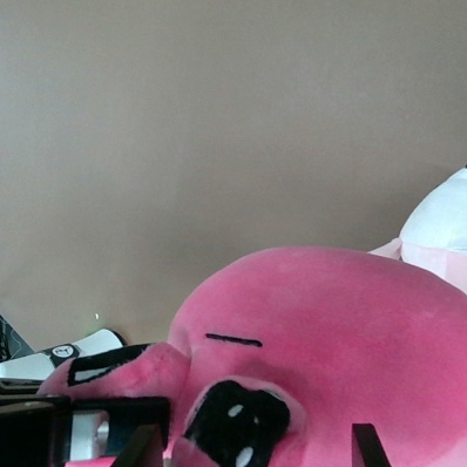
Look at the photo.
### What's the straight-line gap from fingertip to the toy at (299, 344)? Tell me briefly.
My estimate: 4.9 cm.

